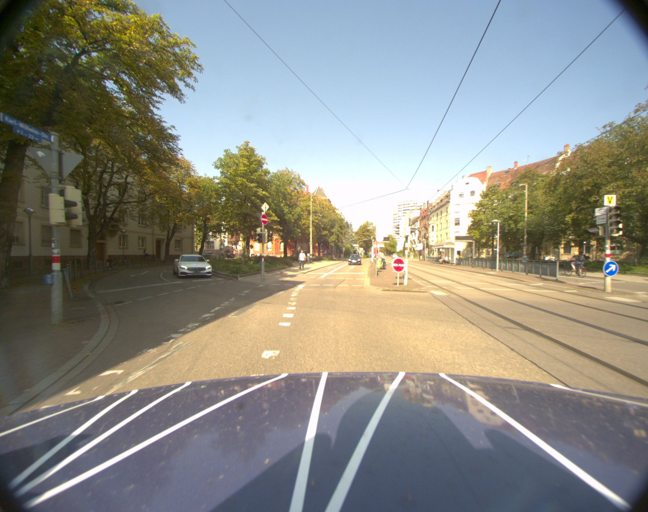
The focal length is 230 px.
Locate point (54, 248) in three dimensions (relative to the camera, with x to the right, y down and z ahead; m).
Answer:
(-22.58, -0.80, 18.98)

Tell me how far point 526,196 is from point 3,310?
40319 mm

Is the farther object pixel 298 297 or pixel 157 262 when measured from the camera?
pixel 157 262

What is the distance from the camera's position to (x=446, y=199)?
6452 centimetres

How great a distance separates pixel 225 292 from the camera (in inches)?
381

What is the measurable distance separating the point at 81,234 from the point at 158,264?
702 cm

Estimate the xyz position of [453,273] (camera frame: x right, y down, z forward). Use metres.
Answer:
(10.40, 1.20, 18.41)

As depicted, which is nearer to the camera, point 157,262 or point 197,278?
point 197,278

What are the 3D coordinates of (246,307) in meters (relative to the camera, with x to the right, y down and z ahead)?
(-2.47, 1.53, 7.19)

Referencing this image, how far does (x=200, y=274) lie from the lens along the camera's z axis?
13.8m

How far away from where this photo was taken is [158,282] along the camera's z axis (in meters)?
12.6

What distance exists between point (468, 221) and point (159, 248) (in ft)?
210

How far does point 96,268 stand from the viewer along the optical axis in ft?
61.0

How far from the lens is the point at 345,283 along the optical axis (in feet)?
40.1

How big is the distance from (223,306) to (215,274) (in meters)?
10.4

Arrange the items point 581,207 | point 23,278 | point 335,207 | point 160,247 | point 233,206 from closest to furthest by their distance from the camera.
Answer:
1. point 23,278
2. point 233,206
3. point 581,207
4. point 160,247
5. point 335,207

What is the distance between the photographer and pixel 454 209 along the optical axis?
5759cm

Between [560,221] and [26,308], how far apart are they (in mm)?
34448

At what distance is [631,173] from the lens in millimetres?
14911

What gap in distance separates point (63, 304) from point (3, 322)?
6.24ft

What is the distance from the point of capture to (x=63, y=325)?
5.34 m

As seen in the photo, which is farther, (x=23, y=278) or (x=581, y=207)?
(x=581, y=207)

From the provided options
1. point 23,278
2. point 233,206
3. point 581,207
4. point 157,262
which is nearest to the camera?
point 23,278
